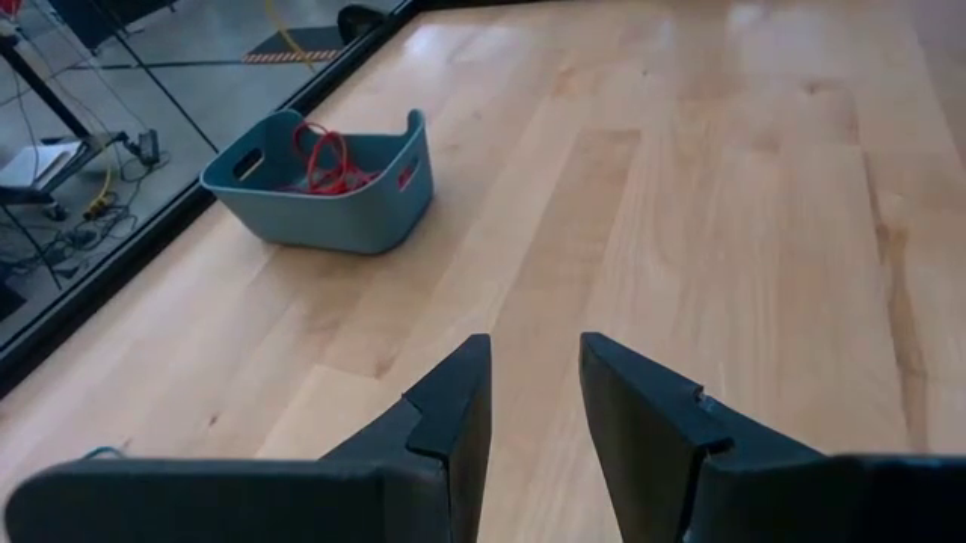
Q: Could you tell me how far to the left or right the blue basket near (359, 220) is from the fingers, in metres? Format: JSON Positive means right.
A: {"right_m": -0.09}
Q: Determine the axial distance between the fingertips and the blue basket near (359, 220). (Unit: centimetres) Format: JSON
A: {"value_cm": 20}
